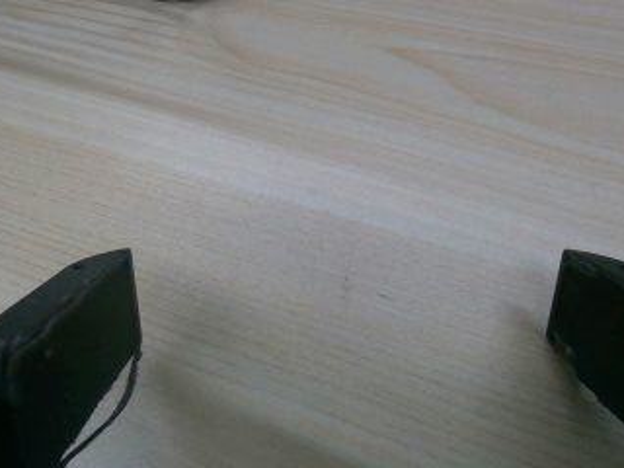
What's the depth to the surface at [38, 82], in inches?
6.0 in
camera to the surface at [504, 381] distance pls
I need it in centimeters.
9.6 cm
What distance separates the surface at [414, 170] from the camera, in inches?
4.9 in
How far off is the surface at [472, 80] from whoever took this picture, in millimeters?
140 mm
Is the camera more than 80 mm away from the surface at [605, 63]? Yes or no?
yes
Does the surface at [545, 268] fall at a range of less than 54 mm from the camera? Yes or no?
no
